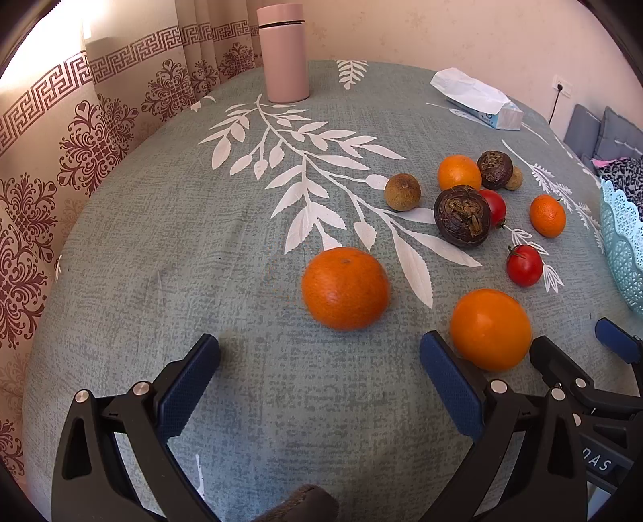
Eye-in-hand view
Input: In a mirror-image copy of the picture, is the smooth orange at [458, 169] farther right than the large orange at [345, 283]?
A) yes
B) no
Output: B) no
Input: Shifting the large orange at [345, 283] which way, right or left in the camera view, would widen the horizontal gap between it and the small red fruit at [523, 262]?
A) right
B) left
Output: B) left
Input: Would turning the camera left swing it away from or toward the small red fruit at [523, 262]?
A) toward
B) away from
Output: B) away from
